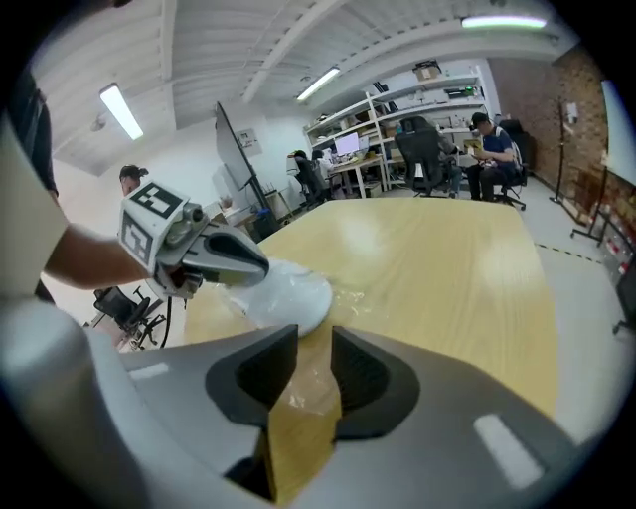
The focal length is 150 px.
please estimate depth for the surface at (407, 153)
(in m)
1.394 m.

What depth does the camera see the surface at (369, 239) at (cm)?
27.8 cm.

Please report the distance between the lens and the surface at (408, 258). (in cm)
19.8 cm.

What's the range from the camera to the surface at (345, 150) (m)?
2.639 m.

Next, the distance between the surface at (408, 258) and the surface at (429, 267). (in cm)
3.4 cm.

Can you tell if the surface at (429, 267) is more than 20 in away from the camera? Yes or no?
No.

